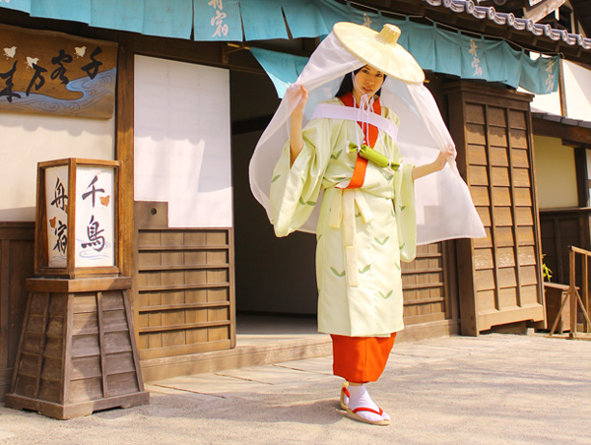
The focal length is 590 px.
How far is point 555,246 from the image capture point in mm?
10211

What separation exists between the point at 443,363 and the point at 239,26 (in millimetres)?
3512

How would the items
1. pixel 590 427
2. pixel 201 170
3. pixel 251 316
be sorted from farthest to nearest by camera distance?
pixel 251 316 → pixel 201 170 → pixel 590 427

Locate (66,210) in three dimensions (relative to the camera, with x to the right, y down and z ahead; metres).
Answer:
(-1.49, -0.08, 3.86)

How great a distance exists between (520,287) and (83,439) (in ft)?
19.9

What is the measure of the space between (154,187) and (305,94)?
6.61 feet

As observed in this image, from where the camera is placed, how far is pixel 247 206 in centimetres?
970

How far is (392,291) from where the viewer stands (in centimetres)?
353

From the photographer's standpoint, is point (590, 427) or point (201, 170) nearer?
point (590, 427)

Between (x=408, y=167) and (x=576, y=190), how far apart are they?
722 cm

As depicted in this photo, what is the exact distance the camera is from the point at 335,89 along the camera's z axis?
3920 mm

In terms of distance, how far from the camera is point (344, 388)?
3713 mm

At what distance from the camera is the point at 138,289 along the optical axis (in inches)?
186

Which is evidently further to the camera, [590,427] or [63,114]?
[63,114]

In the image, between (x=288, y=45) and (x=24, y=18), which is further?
(x=288, y=45)

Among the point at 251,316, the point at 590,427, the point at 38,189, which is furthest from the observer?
the point at 251,316

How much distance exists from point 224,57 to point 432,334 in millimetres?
3973

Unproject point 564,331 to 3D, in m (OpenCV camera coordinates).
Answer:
(3.92, 1.58, 8.61)

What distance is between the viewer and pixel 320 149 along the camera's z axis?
140 inches

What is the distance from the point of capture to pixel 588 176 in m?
9.92

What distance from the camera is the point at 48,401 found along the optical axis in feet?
11.9

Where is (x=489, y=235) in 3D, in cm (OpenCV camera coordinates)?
(241, 17, 737)

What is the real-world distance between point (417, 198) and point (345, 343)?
2835mm
